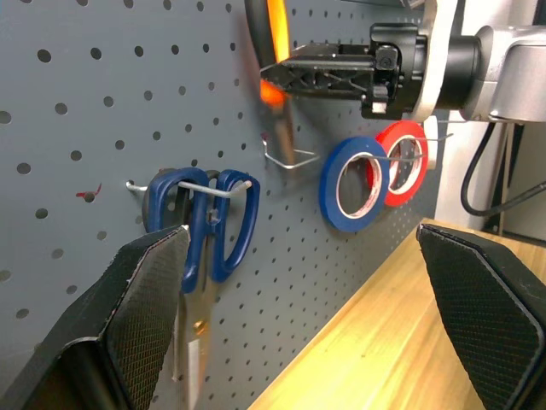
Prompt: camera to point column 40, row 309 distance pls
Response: Approximately 18.6cm.

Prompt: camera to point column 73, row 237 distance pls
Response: Approximately 18.9cm.

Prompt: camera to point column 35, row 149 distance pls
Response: Approximately 16.5cm.

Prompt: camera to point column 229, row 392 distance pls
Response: Approximately 33.5cm.

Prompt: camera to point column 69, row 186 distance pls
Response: Approximately 18.1cm.

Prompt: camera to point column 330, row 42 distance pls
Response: Approximately 30.9cm.

